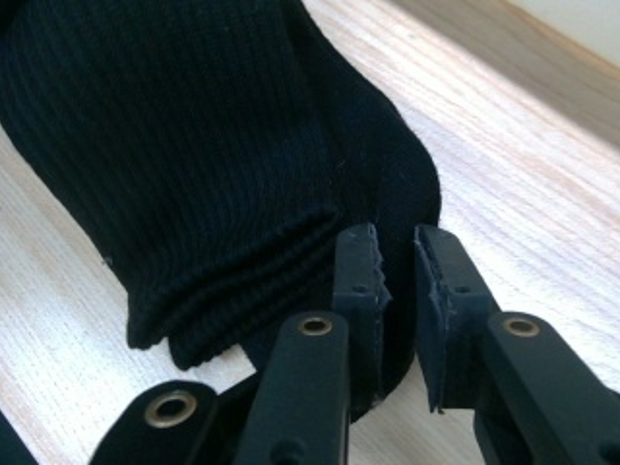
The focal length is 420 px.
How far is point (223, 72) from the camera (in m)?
0.10
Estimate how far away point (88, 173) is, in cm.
9.6
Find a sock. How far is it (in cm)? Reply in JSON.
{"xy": [212, 140], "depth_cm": 10.4}
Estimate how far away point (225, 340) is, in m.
0.11
